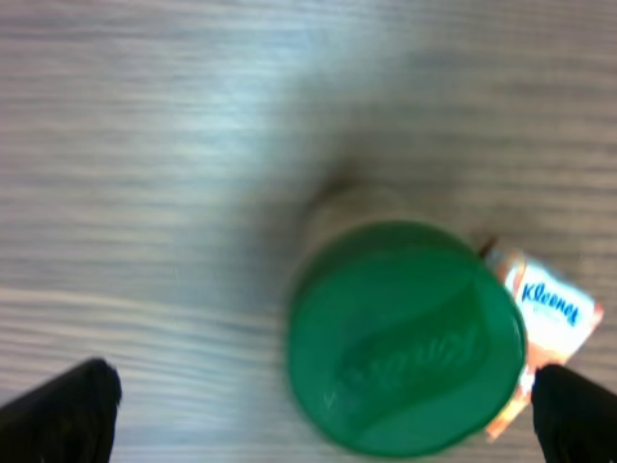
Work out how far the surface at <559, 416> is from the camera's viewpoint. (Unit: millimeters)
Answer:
The surface at <559, 416> sits about 82mm away.
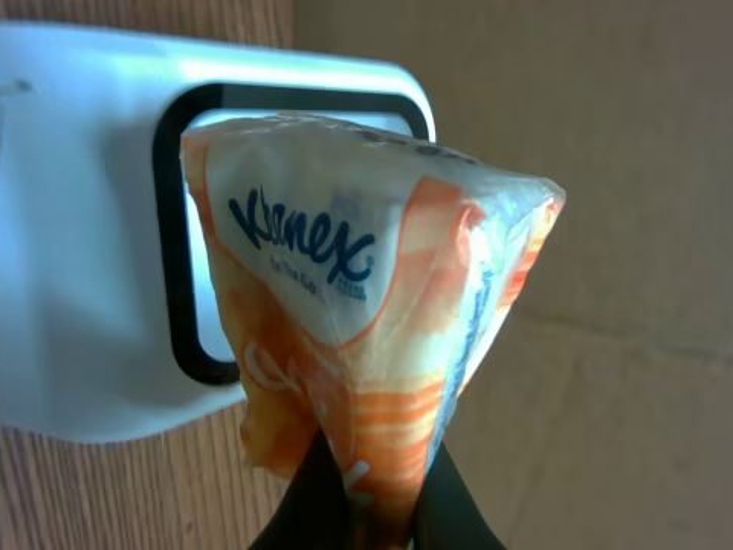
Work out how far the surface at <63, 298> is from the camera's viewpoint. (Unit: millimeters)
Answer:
The surface at <63, 298> sits about 104mm away.
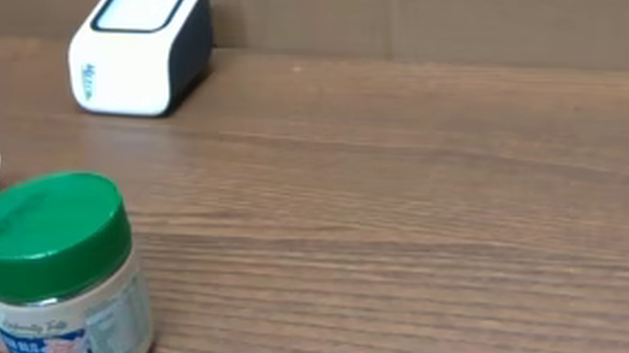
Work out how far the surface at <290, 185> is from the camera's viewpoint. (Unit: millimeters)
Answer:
The surface at <290, 185> sits about 477mm away.
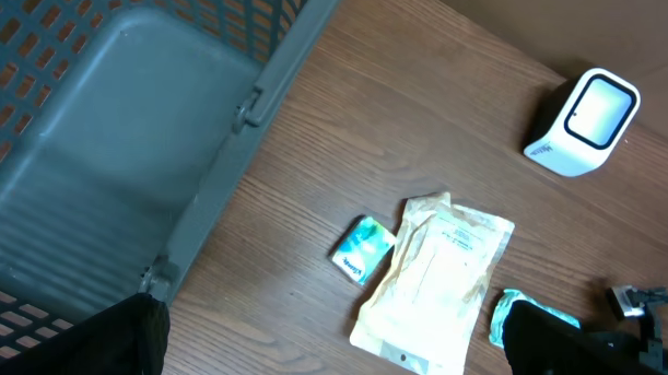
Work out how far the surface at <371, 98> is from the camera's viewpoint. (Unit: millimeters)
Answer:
The surface at <371, 98> sits about 500mm away.
